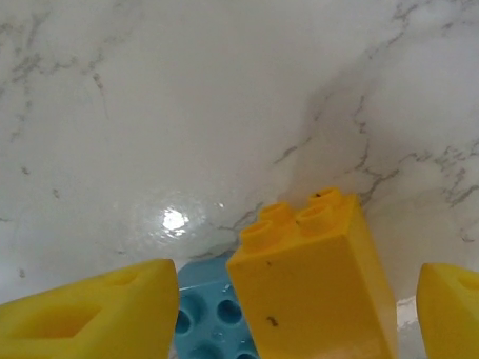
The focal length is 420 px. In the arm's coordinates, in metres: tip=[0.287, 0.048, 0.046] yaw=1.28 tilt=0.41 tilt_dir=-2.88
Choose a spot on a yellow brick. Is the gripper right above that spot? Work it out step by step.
Yellow brick: pixel (313, 278)
Going straight down, the gripper lands at: (300, 279)
Offset right in the image: about 0.003 m
Offset up in the image: about 0.000 m
Image right, in the arm's axes = (cos(yaw), sin(yaw)) = (cos(1.28), sin(1.28)) = (0.287, 0.958)
Image up, in the arm's axes = (-sin(yaw), cos(yaw)) = (-0.958, 0.287)
Move = offset right * image right + offset up * image up = 0.003 * (0.287, 0.958) + 0.000 * (-0.958, 0.287) = (0.001, 0.003) m
Goal = tip + move = (0.287, 0.048) + (0.001, 0.003) = (0.288, 0.051) m
Distance to move = sqrt(0.001^2 + 0.003^2) = 0.003 m
Lined up (within 0.02 m)? 0.003 < 0.02, so yes
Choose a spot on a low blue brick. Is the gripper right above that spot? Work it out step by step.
Low blue brick: pixel (207, 331)
Going straight down, the gripper lands at: (300, 279)
Offset right in the image: about -0.030 m
Offset up in the image: about -0.025 m
Image right, in the arm's axes = (cos(yaw), sin(yaw)) = (cos(1.28), sin(1.28)) = (0.287, 0.958)
Image up, in the arm's axes = (-sin(yaw), cos(yaw)) = (-0.958, 0.287)
Move = offset right * image right + offset up * image up = -0.030 * (0.287, 0.958) + (-0.025) * (-0.958, 0.287) = (0.015, -0.036) m
Goal = tip + move = (0.287, 0.048) + (0.015, -0.036) = (0.302, 0.012) m
Distance to move = sqrt(0.015^2 + (-0.036)^2) = 0.039 m
Lined up (within 0.02 m)? 0.039 >= 0.02, so no
